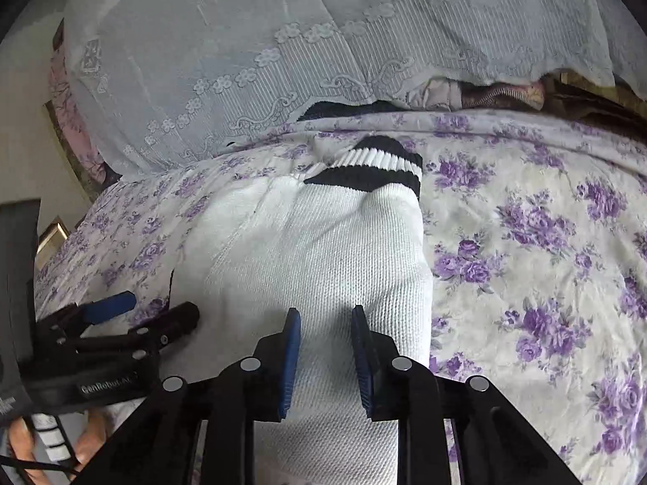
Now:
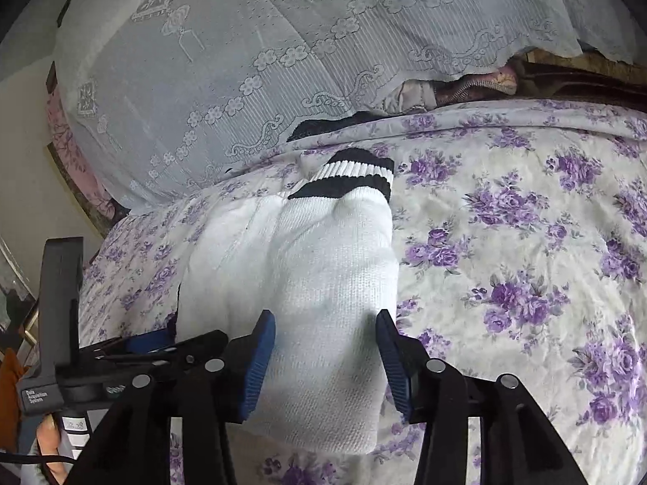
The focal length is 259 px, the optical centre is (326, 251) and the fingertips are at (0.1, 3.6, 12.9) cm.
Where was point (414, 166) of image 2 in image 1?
[443, 168]
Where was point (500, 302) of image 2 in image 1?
[531, 328]
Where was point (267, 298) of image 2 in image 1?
[278, 296]
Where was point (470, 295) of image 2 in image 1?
[504, 319]
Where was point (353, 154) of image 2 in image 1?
[383, 143]
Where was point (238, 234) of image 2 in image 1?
[244, 217]
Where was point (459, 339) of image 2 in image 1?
[491, 366]
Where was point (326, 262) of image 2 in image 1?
[355, 265]
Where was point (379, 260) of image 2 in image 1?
[415, 271]
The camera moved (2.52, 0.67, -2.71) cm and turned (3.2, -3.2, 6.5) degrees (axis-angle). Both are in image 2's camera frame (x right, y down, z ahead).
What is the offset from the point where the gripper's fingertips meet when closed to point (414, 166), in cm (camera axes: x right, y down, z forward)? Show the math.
Same point in image 1: (443, 168)
Lens distortion: too large to triangulate
Depth by eye ~ 24.8 cm
Right of the camera ~ 9.1 cm
Down from the camera ~ -8.7 cm
From the fingertips = (right, down, depth) - fingertips = (9.1, -8.7, 24.8) - (0.1, 3.6, 12.9) = (9.0, -12.3, 11.9) cm
Between the fingers? no
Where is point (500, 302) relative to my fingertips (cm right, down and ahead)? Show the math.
Same point in image 1: (531, 328)
Lens distortion: too large to triangulate
Depth by eye ~ 12.8 cm
Right of the camera ~ 10.4 cm
Down from the camera ~ 3.1 cm
From the fingertips = (right, down, depth) - fingertips = (10.4, 3.1, 12.8) - (0.1, 3.6, 12.9) = (10.3, -0.5, -0.1) cm
Between the fingers? no
